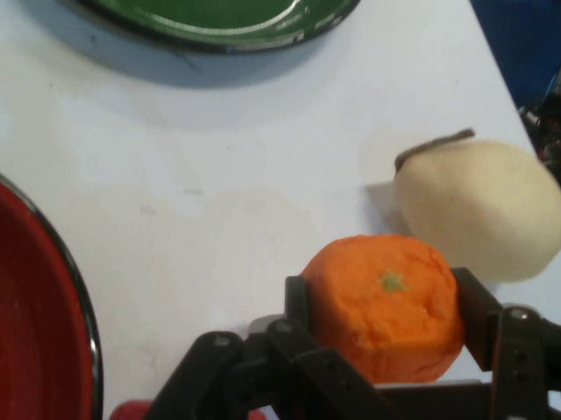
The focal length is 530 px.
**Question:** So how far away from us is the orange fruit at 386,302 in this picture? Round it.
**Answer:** 16 cm

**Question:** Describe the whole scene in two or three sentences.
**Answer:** A black gripper holds an orange, round fruit-like item above a white surface. A pale, cream-coloured item with a brown stem sits beside it. Parts of a green dish and a red dish, both with dark rims, are visible at the edges of the view.

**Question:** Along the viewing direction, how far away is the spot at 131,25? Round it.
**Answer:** 28 cm

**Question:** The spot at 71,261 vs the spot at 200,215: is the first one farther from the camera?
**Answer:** No

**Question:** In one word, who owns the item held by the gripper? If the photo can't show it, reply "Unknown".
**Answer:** Unknown

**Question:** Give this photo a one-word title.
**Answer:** Grasping

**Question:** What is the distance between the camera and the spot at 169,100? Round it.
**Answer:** 30 cm

